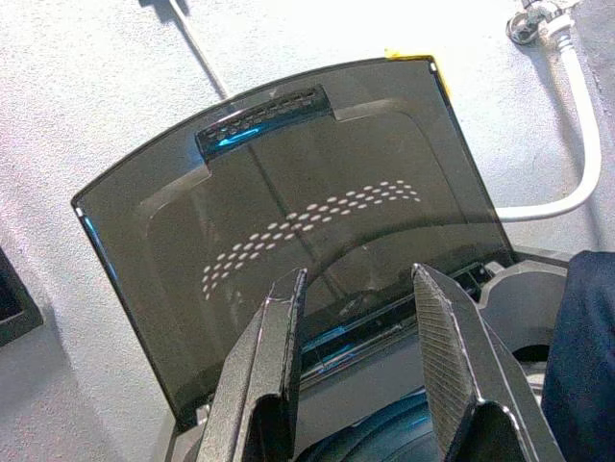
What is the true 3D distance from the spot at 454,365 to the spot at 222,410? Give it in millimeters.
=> A straight line from the spot at 454,365 to the spot at 222,410 would be 45 mm long.
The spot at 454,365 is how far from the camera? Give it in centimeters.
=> In this image, the depth of the spot at 454,365 is roughly 7.6 cm.
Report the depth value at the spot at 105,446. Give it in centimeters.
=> From where the picture was taken, the spot at 105,446 is about 53.9 cm away.
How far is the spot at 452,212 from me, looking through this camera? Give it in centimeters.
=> The z-distance from the camera to the spot at 452,212 is 44.3 cm.
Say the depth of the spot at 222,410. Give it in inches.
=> In camera coordinates, the spot at 222,410 has a depth of 2.7 in.
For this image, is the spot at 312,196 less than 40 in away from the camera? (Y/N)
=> Y
